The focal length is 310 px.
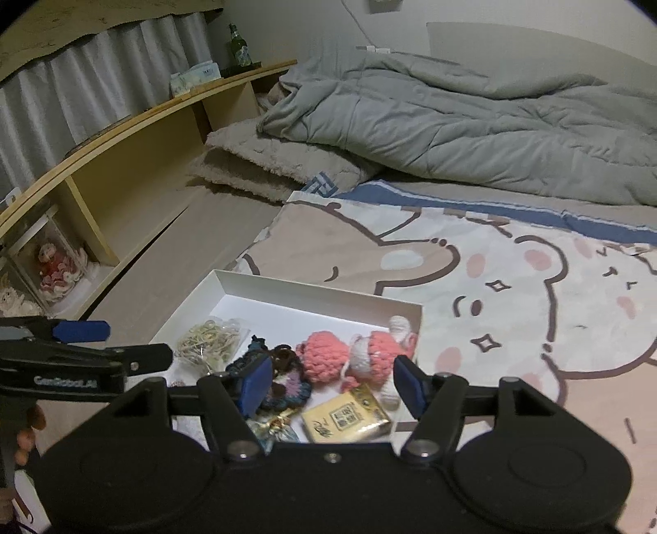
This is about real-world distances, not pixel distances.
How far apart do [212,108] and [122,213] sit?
1.721 ft

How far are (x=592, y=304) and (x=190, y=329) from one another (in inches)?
21.72

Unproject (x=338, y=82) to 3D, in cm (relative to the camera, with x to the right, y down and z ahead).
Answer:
(1.0, -48.9, 62.0)

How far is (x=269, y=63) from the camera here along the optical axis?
3.420 ft

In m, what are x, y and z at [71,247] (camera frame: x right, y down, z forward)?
(-0.611, -0.092, 0.514)

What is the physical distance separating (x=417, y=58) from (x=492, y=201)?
61.8cm

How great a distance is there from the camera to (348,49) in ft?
2.507

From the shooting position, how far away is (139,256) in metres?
0.654

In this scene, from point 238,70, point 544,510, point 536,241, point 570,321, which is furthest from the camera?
point 238,70

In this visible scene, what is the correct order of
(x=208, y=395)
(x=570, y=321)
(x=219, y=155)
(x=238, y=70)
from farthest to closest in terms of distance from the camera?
(x=238, y=70)
(x=219, y=155)
(x=570, y=321)
(x=208, y=395)

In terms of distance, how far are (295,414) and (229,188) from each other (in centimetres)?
68.6

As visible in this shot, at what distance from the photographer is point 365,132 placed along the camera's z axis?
60.8 cm

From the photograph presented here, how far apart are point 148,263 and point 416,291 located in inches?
22.70

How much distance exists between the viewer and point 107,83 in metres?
0.613

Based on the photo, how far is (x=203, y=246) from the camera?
0.620 meters

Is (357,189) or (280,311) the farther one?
(357,189)

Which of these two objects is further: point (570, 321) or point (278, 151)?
point (278, 151)

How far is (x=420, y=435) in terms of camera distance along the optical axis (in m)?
0.060

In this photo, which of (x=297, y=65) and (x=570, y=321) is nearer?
(x=570, y=321)

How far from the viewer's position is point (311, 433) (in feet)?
0.863

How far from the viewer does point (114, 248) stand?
646mm

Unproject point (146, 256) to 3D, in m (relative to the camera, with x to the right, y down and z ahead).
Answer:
(-0.448, -0.072, 0.632)

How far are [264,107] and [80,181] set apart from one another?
0.708m
